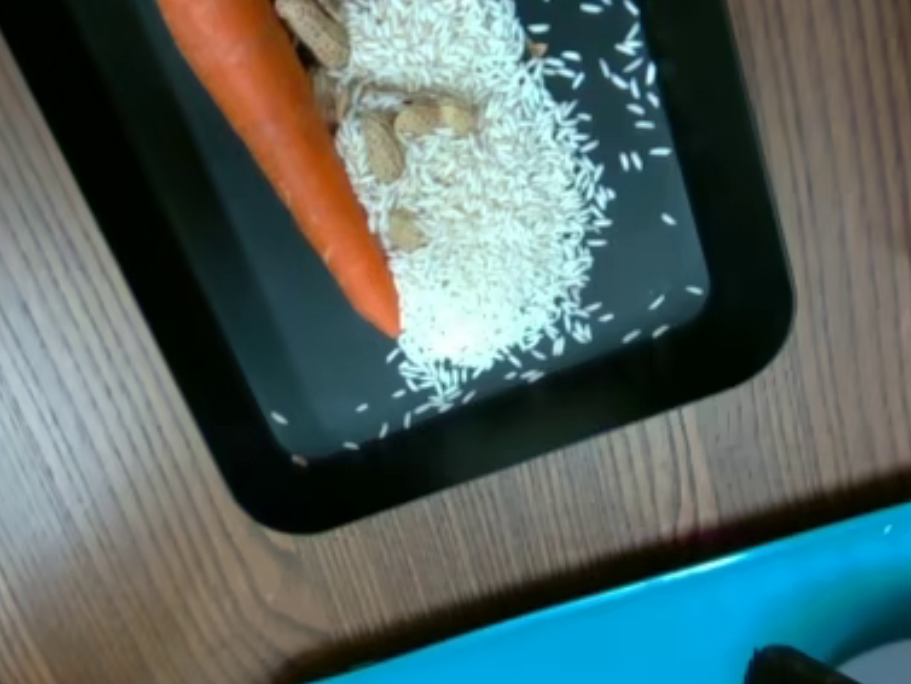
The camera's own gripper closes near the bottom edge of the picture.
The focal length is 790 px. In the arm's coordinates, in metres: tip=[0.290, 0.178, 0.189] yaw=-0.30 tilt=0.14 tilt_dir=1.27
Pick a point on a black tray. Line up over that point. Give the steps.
Black tray: pixel (274, 356)
Where the gripper would land: (369, 325)
Offset right in the picture ≈ -0.034 m
Offset up in the picture ≈ -0.012 m
Picture right, in the arm's axes = (cos(yaw), sin(yaw)) = (cos(-0.30), sin(-0.30)) = (0.955, -0.296)
Picture up, in the arm's axes = (-sin(yaw), cos(yaw)) = (0.296, 0.955)
Move = offset right * picture right + offset up * picture up = -0.034 * (0.955, -0.296) + (-0.012) * (0.296, 0.955) = (-0.036, -0.001) m
New position = tip + move = (0.290, 0.178) + (-0.036, -0.001) = (0.254, 0.177) m
Length of the move = sqrt((-0.036)^2 + (-0.001)^2) = 0.036 m
Lined up before the move (within 0.02 m)? 0.036 >= 0.02, so no
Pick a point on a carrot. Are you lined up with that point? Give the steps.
Carrot: pixel (213, 6)
Where the gripper would land: (369, 325)
Offset right in the picture ≈ -0.045 m
Offset up in the picture ≈ 0.098 m
Picture right, in the arm's axes = (cos(yaw), sin(yaw)) = (cos(-0.30), sin(-0.30)) = (0.955, -0.296)
Picture up, in the arm's axes = (-sin(yaw), cos(yaw)) = (0.296, 0.955)
Move = offset right * picture right + offset up * picture up = -0.045 * (0.955, -0.296) + 0.098 * (0.296, 0.955) = (-0.014, 0.107) m
New position = tip + move = (0.290, 0.178) + (-0.014, 0.107) = (0.276, 0.285) m
Length of the move = sqrt((-0.014)^2 + 0.107^2) = 0.108 m
Lined up (within 0.02 m)? 0.108 >= 0.02, so no
